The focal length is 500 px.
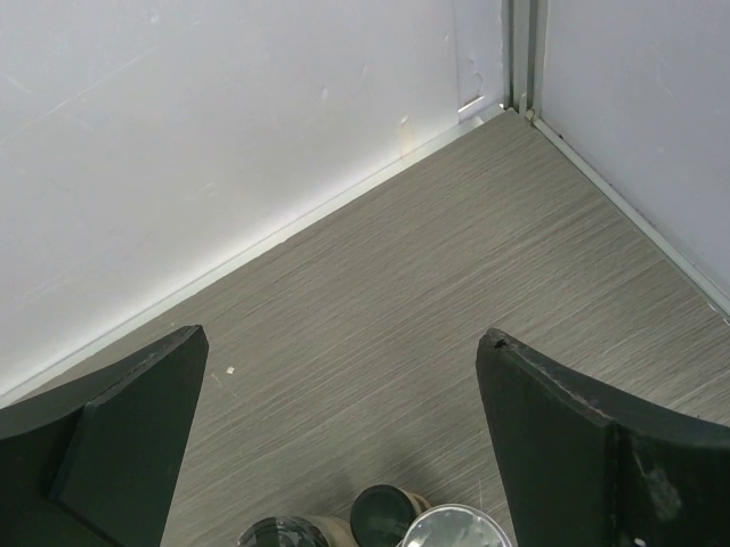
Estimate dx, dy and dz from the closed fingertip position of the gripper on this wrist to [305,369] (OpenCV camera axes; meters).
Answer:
(-0.049, 0.072, 0.318)

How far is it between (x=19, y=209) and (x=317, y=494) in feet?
1.144

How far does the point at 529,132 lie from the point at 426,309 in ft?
0.724

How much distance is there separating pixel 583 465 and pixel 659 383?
0.362 meters

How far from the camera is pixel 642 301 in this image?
41.7 centimetres

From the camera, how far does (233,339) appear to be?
50.3cm

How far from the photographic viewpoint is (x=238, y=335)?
0.503 m

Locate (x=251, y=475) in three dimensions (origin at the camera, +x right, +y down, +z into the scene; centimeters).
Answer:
(-10.2, 18.2, 43.6)

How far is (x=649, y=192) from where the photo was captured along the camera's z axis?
449 millimetres

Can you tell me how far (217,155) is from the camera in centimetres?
45.1

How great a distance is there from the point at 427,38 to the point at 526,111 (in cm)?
15.2

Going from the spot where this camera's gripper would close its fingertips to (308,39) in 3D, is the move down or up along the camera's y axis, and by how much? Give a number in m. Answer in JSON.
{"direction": "up", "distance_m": 0.213}

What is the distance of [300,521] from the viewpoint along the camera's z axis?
31.3cm

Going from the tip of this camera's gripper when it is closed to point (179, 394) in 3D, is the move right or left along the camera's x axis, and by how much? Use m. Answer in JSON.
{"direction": "left", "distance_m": 0.040}

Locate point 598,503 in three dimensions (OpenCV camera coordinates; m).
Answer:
(0.037, 0.037, 0.079)

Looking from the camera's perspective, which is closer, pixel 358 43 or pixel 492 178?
pixel 358 43

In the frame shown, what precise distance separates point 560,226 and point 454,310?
5.01 inches

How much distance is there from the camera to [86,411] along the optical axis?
0.082 m

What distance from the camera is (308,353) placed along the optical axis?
474 millimetres

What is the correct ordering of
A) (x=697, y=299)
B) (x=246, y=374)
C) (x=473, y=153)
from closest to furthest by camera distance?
(x=697, y=299)
(x=246, y=374)
(x=473, y=153)

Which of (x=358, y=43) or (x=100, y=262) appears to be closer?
(x=358, y=43)

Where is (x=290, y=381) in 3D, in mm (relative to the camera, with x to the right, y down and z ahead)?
(-72, 103, 466)

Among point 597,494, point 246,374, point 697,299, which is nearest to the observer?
point 597,494

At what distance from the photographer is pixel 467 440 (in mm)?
404

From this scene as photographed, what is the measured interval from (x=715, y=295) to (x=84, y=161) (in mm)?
529

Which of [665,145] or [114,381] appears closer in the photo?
[114,381]

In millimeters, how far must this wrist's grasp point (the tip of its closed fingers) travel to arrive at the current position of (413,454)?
295
